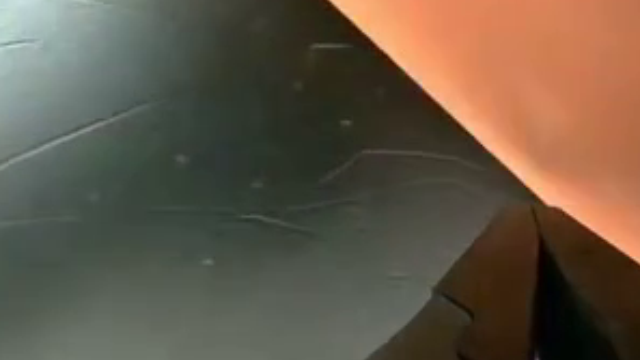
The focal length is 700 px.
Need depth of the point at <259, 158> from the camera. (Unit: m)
0.146 m

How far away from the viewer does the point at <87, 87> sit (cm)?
13.8 cm

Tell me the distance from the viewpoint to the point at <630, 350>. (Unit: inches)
2.3 in

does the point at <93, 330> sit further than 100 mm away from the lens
yes

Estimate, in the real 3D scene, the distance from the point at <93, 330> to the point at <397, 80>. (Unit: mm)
77 mm

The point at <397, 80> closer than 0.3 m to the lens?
yes

